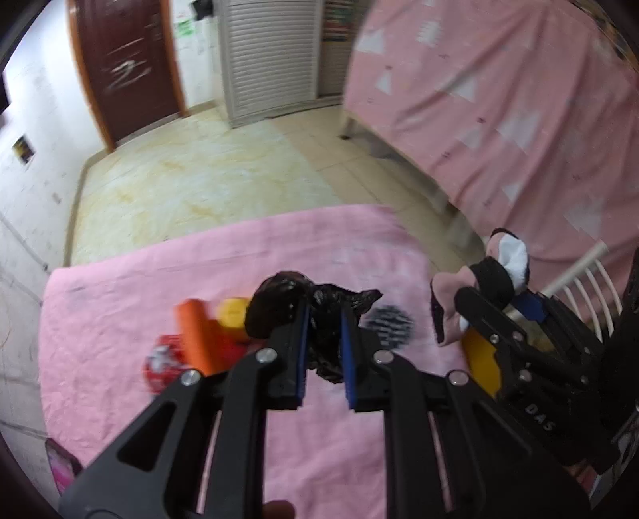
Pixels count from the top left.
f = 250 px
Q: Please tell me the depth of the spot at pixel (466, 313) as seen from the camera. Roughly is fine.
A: The spot at pixel (466, 313) sits about 133 mm away.
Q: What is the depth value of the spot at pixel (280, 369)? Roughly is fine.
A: Around 73 mm.
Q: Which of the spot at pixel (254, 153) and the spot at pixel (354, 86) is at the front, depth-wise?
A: I'd say the spot at pixel (354, 86).
